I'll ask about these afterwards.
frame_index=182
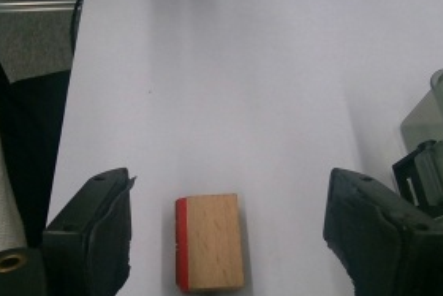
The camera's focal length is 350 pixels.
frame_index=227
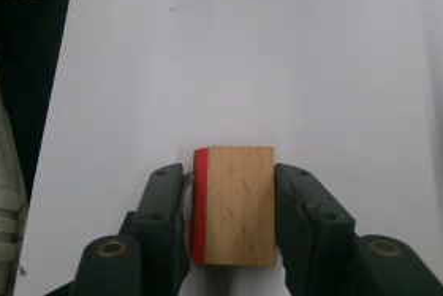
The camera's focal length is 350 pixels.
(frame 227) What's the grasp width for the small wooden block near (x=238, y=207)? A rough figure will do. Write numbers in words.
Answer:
Two centimetres.
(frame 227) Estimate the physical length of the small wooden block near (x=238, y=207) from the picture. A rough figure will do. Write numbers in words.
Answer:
Three centimetres.
